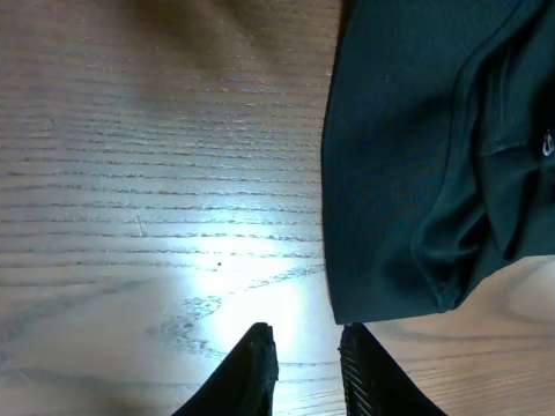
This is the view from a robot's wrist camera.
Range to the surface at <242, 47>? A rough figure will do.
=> 15 centimeters
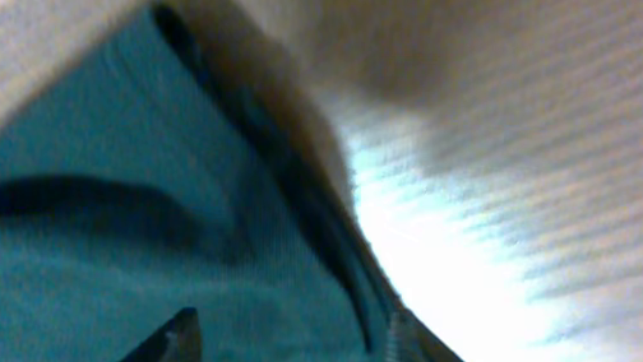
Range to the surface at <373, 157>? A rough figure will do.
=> 13 centimeters
